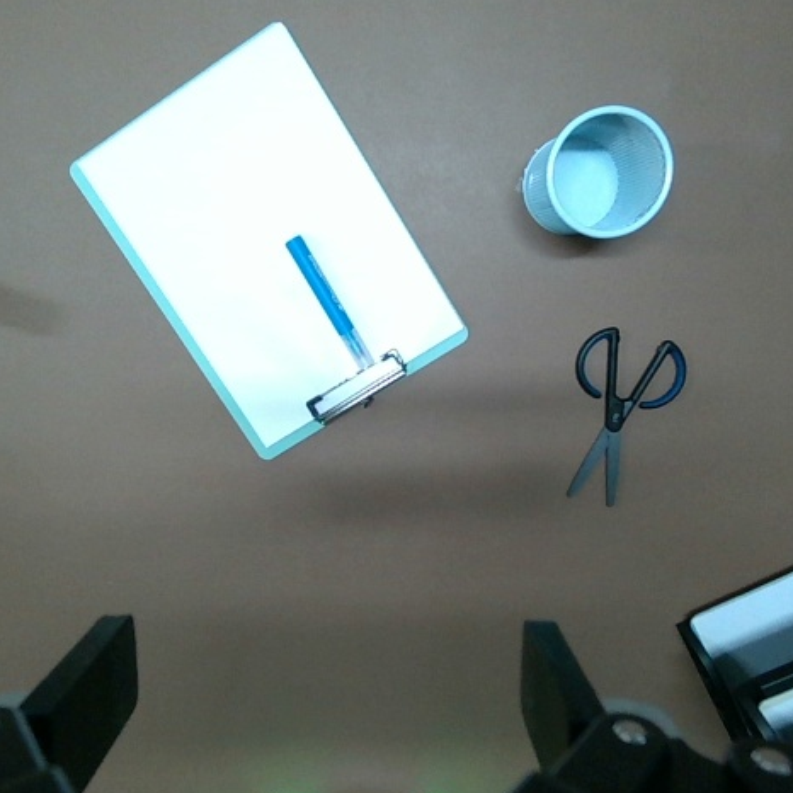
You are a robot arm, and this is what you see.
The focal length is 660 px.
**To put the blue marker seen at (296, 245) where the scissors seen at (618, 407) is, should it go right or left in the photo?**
Right.

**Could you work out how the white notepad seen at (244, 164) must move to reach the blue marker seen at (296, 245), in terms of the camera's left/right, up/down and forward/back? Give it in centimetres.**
Right 4.6 cm, down 7.1 cm and back 0.2 cm.

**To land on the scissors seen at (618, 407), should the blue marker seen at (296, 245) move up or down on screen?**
Down.

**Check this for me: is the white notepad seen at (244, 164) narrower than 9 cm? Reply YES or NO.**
NO.

